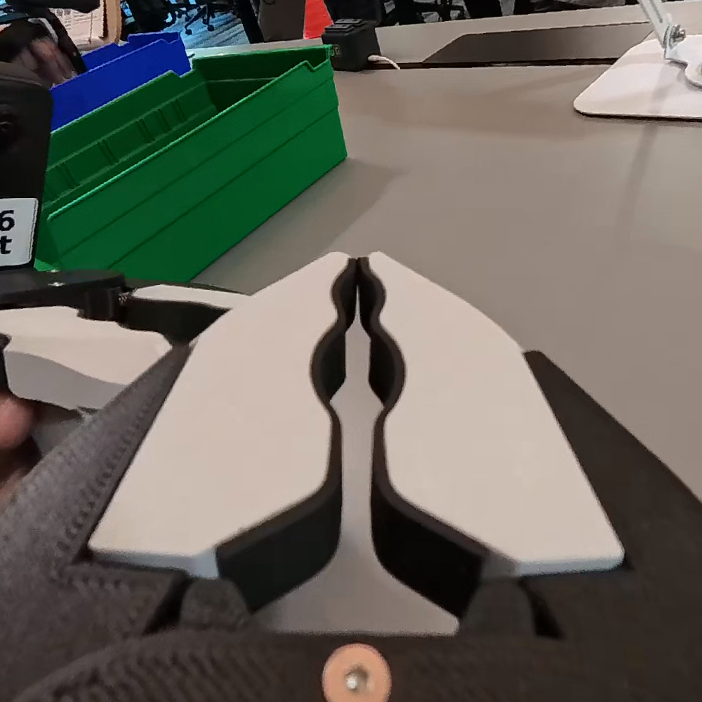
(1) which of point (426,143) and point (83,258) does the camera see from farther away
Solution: point (426,143)
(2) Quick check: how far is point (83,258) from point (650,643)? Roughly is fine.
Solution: 38 centimetres
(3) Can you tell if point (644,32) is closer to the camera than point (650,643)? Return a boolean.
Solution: false
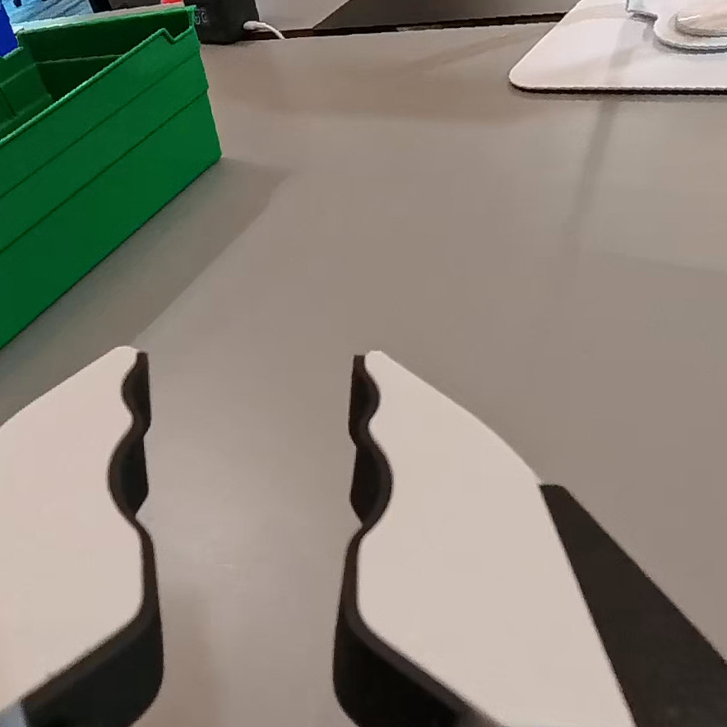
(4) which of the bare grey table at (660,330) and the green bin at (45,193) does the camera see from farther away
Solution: the green bin
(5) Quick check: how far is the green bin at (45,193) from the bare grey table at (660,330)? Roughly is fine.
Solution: 33 centimetres
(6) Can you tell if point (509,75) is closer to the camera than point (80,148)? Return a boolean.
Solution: false
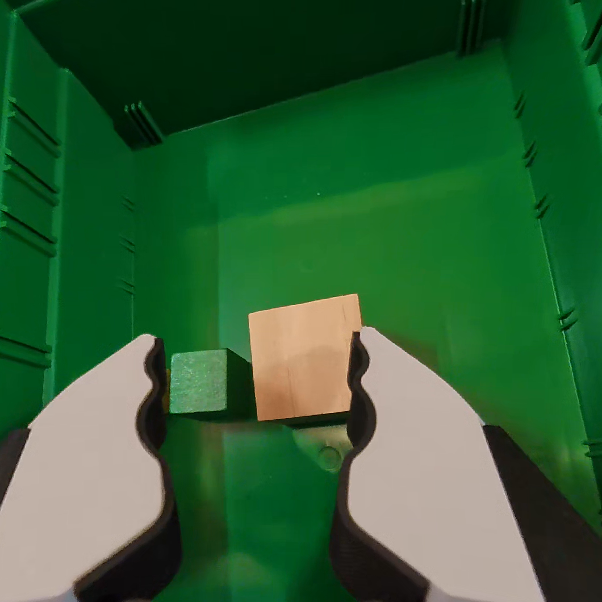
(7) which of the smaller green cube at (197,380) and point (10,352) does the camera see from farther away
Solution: the smaller green cube at (197,380)
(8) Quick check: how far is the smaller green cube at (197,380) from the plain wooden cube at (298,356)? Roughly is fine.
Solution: 5 centimetres
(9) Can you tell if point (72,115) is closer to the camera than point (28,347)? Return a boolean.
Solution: false
